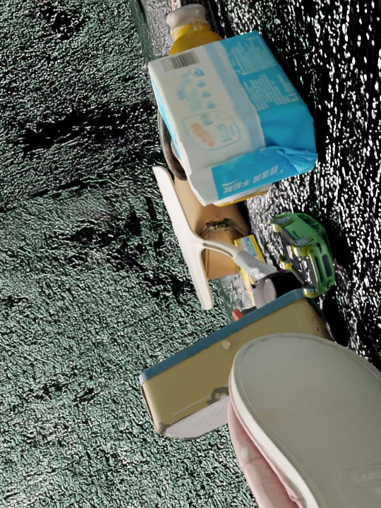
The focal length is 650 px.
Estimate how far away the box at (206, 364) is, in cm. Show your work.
Edge pixels: (150, 417), (324, 321)
Actual span: about 17.5 cm
Apparent span = sqrt((324 - 150)^2 + (417 - 321)^2) = 199 px
Distance from the camera = focal length * actual span / apparent span = 650 * 17.5 / 199 = 57.2 cm
